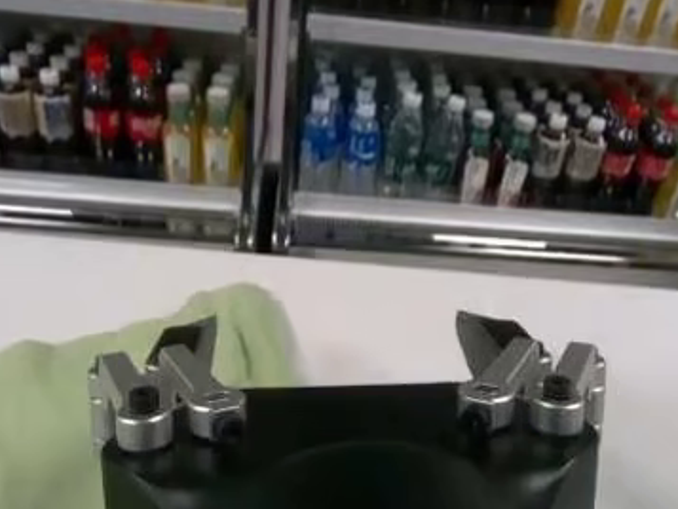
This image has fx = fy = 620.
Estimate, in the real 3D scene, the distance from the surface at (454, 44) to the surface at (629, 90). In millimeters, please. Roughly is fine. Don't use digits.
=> four hundred seventeen millimetres
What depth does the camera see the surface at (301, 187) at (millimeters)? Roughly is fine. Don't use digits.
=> one thousand one hundred sixty-two millimetres
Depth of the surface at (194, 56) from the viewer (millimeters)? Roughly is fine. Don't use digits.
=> one thousand two hundred thirty-three millimetres
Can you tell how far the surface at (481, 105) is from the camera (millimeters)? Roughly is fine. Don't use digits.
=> one thousand one hundred fifty-nine millimetres
